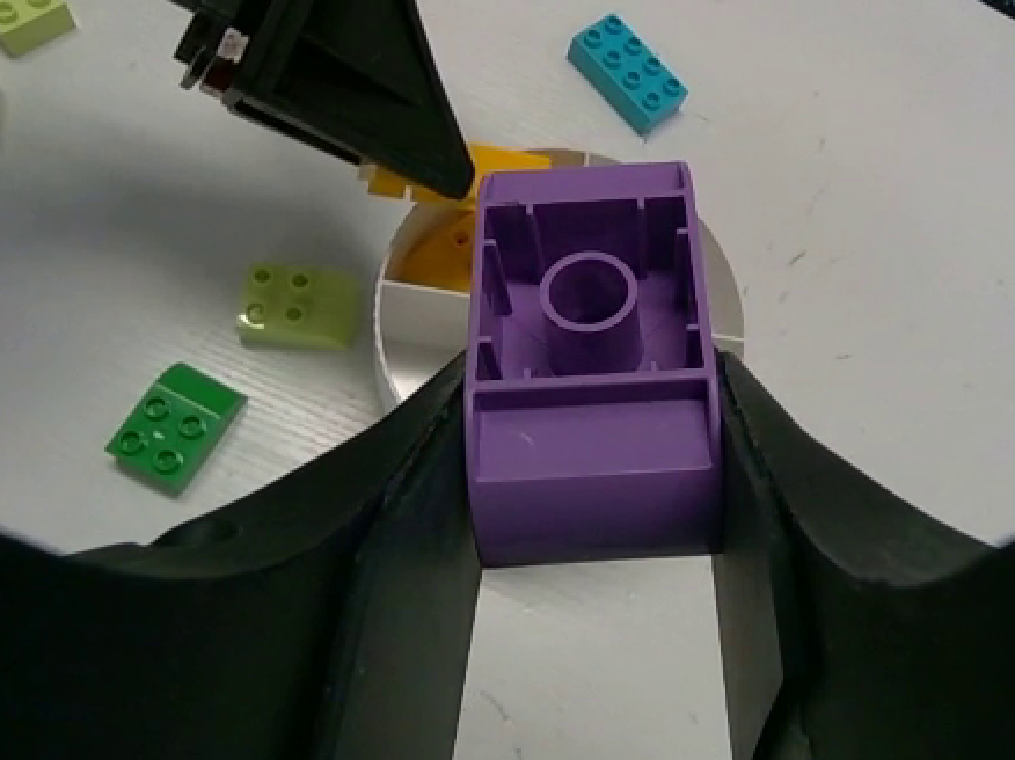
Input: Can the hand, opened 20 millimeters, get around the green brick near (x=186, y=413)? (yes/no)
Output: no
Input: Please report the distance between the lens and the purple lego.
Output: The image puts the purple lego at a depth of 115 millimeters.
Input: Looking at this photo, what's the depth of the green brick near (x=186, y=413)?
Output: The green brick near (x=186, y=413) appears at a camera distance of 375 millimeters.
